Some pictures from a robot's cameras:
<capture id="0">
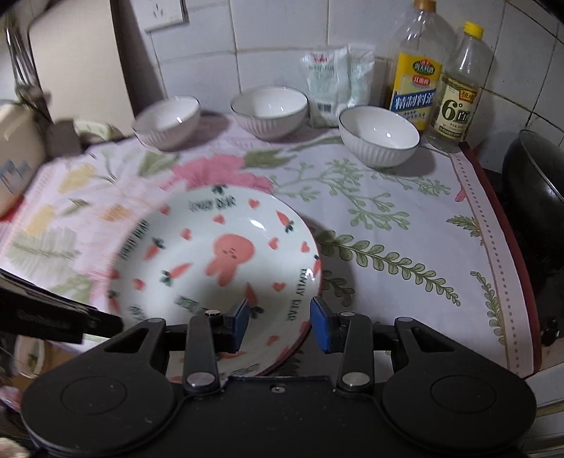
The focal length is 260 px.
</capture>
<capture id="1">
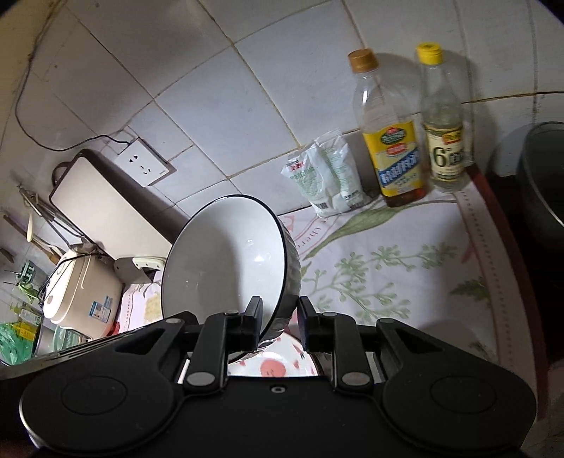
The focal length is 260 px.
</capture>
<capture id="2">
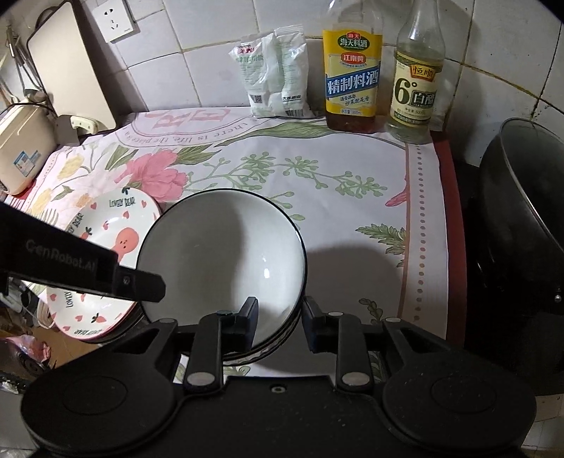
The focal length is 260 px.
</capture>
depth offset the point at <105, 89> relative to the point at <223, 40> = 3.4 inches
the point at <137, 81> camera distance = 16.4 inches
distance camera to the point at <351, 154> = 13.1 inches
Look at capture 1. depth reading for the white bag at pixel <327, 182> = 16.1 inches
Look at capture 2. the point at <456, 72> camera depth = 9.8 inches
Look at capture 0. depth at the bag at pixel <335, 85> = 13.7 inches
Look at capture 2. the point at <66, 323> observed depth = 8.8 inches
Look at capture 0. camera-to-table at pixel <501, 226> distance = 11.3 inches
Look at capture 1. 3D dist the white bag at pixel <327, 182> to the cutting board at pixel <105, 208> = 18.9 inches
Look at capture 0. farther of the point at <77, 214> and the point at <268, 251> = the point at <77, 214>
